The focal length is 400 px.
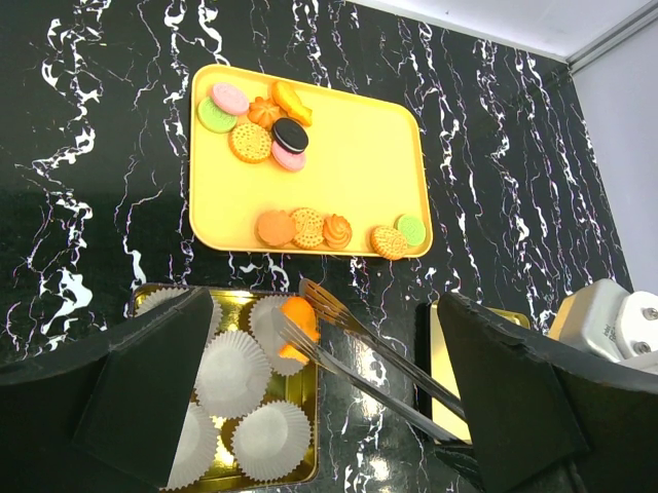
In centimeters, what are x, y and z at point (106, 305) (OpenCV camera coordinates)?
(-20.6, 5.1, 36.5)

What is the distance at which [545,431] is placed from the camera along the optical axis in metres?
0.080

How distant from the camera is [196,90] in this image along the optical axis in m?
0.451

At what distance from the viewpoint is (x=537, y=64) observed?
769mm

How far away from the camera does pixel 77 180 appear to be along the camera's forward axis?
37.9cm

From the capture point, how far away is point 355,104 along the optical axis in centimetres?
54.5

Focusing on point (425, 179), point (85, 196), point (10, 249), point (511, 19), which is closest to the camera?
point (10, 249)

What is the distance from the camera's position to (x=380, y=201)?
52.3 cm

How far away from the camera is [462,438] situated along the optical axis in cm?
48.8

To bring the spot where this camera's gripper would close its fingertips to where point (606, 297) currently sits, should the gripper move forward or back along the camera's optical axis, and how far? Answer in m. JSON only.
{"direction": "forward", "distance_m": 0.021}

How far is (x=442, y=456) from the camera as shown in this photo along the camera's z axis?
0.911 feet

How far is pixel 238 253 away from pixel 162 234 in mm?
77

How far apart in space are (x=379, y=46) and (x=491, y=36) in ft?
0.892

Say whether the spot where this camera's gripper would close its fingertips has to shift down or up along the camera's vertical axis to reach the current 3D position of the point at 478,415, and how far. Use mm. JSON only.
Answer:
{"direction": "down", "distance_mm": 28}

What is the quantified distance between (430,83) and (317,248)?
34.9 centimetres

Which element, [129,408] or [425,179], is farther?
[425,179]

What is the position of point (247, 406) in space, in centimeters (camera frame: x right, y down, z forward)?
(-7.5, 14.1, 36.1)

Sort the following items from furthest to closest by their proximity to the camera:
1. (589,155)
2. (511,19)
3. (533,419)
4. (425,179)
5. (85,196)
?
1. (589,155)
2. (511,19)
3. (425,179)
4. (85,196)
5. (533,419)

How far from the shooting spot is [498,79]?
2.303ft

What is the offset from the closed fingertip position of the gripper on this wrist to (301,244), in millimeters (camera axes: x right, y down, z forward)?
(-30, -25, 298)

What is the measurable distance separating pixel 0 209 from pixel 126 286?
124 millimetres

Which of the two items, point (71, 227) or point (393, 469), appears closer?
point (71, 227)

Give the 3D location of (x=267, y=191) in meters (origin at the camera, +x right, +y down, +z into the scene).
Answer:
(-0.071, -0.067, 0.458)

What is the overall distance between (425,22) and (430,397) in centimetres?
58.4

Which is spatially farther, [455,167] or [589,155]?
[589,155]

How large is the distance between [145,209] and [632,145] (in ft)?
2.831

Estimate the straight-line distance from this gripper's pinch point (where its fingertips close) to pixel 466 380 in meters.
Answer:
0.055
